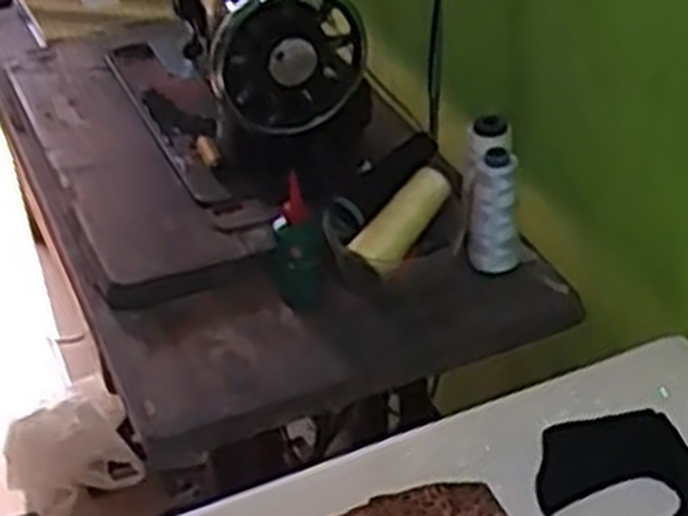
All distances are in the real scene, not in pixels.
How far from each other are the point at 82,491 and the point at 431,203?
1034 mm

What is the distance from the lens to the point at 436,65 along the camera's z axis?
3.856 ft

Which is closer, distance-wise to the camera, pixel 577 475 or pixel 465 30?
pixel 577 475

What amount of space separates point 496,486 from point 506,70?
473 mm

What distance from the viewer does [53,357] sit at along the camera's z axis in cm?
238.4

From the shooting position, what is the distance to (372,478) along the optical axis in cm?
81.0

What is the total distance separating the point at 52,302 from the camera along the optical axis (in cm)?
250.4

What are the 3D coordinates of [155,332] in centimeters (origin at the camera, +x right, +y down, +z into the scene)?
(-16.5, 6.5, 101.4)

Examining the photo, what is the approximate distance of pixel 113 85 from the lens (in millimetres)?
1390

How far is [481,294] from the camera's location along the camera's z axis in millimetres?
1008

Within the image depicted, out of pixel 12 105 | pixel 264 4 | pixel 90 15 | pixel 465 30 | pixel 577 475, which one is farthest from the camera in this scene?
pixel 90 15

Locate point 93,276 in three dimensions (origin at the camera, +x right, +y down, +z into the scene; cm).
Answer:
(-23.1, 1.7, 107.6)

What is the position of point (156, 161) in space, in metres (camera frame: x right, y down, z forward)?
(-0.201, -0.103, 1.251)

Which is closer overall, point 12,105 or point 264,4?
point 264,4

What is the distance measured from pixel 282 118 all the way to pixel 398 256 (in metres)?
0.179

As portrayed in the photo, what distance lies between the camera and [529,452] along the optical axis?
2.692 ft

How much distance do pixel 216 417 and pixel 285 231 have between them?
0.575 feet

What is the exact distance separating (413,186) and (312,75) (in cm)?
13.7

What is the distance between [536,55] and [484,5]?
9.9 centimetres

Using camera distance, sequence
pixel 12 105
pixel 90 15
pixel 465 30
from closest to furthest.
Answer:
1. pixel 465 30
2. pixel 12 105
3. pixel 90 15

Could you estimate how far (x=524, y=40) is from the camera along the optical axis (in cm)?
108.0

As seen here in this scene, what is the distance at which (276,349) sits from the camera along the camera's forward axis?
99.4cm

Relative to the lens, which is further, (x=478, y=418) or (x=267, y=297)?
(x=267, y=297)
